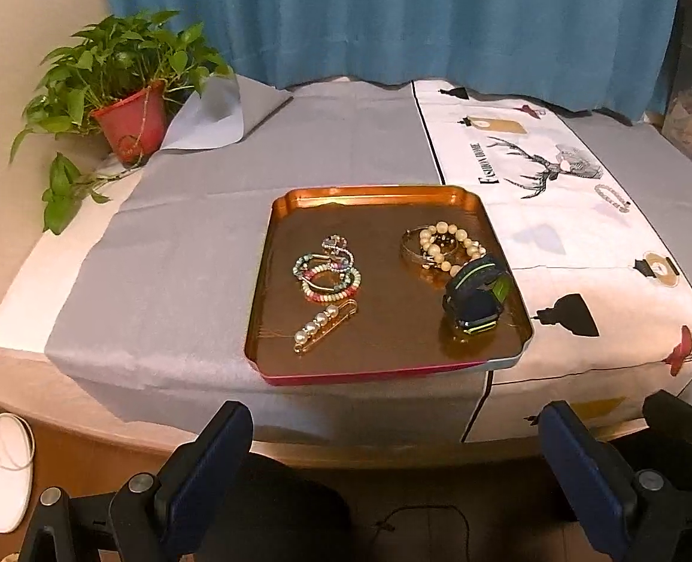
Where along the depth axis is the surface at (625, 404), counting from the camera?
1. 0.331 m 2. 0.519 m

1

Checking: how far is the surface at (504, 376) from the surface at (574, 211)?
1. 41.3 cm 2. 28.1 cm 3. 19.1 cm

2

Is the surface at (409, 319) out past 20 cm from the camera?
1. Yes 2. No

1

